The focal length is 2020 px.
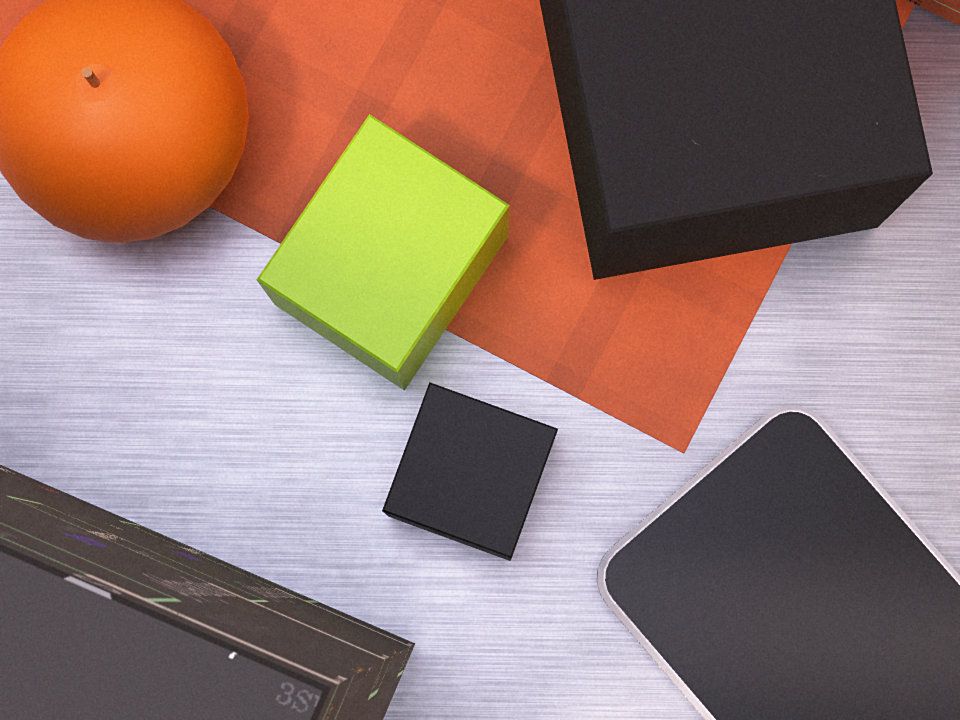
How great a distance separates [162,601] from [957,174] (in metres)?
0.34

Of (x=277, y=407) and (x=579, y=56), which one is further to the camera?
(x=277, y=407)

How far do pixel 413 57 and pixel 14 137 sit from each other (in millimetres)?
118

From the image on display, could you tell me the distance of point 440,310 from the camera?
515 mm

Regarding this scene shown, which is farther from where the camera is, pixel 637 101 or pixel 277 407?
pixel 277 407

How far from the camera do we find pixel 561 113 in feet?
1.84

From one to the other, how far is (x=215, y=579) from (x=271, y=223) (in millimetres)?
162

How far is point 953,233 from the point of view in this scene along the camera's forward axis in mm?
560

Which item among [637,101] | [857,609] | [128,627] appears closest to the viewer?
[128,627]

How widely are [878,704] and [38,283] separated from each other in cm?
25.6

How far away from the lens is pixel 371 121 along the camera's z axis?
0.52 m

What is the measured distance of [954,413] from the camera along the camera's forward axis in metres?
0.55

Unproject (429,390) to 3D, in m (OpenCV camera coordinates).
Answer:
(-0.013, 0.008, 0.520)

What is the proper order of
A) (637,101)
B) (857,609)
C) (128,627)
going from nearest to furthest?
(128,627) < (637,101) < (857,609)

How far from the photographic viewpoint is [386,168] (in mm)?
516

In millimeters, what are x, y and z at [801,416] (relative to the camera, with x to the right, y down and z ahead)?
(87, 15, 546)

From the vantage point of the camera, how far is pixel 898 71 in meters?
0.49

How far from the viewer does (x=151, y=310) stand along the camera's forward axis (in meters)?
0.56

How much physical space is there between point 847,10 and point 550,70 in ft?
0.33

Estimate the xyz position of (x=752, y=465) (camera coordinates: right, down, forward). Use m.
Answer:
(0.074, 0.028, 0.545)

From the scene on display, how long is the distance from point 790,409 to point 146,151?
185 millimetres

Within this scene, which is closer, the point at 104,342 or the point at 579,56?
the point at 579,56

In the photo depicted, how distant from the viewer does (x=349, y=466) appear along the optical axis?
1.816 feet
